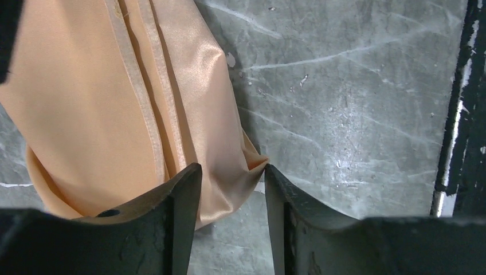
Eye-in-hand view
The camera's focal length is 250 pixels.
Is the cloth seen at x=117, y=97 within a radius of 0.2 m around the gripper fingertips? Yes
